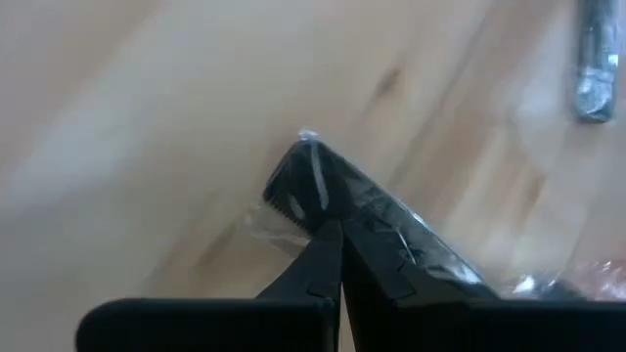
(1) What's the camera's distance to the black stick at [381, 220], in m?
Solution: About 0.114 meters from the camera.
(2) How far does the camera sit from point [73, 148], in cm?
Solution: Close to 7.9 centimeters.
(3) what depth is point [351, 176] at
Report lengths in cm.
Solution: It's 10.8 centimeters away.
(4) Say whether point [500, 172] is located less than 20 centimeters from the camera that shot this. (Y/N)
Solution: Y
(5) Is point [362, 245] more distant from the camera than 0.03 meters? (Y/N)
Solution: Y
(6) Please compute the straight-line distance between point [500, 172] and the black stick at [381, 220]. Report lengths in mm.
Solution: Estimated: 69 millimeters.
